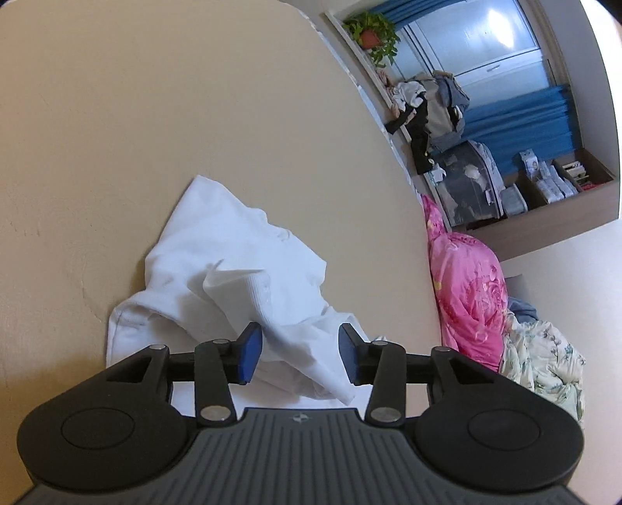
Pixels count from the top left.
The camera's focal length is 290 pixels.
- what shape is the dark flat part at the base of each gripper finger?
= rounded, like a disc
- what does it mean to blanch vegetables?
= boil briefly, then chill in ice water
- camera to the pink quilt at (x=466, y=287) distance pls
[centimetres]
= 112.1
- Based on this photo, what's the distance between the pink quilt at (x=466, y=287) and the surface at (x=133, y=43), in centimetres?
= 133.3
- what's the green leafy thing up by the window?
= It's a potted plant in a reddish-brown pot.
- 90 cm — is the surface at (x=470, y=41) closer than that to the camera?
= no
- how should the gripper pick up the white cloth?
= Pinch a raised fold of the fabric between the fingers and lift it slowly so it doesn't slip or drag.
